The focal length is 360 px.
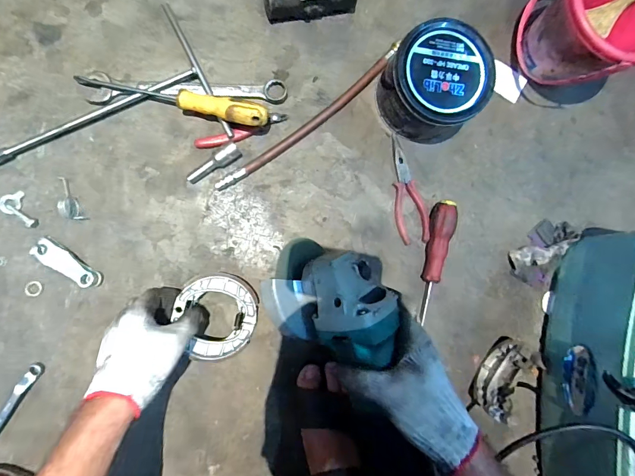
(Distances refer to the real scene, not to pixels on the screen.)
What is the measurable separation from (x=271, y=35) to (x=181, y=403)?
50.5 cm

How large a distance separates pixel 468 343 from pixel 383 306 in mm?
258

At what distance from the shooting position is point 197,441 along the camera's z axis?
47.8 cm

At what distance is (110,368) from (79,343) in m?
0.149

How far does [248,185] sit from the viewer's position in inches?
19.19

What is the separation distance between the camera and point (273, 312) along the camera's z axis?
1.170 ft

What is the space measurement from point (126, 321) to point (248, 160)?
24.2 cm

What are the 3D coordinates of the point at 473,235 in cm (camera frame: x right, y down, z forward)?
(22.5, -0.6, 52.6)

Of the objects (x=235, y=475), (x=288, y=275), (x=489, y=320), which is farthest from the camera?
(x=489, y=320)

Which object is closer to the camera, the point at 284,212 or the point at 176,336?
the point at 176,336

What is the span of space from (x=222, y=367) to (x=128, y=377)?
0.148 metres

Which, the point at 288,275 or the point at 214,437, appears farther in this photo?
the point at 214,437

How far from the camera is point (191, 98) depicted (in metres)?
0.441

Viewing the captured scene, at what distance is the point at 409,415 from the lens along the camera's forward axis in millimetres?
311

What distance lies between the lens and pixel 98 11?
468 mm

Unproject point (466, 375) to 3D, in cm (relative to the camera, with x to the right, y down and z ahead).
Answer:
(20.9, 19.1, 52.6)

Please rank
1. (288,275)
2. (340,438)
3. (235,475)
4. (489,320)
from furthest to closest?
(489,320), (235,475), (340,438), (288,275)

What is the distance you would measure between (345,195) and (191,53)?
285 mm

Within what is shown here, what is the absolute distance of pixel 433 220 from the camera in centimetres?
50.4

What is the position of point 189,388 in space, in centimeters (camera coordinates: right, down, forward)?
(-16.3, 19.0, 47.8)

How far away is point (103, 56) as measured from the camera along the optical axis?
1.534 feet

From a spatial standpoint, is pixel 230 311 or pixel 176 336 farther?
pixel 230 311

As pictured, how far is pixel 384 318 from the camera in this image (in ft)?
1.120
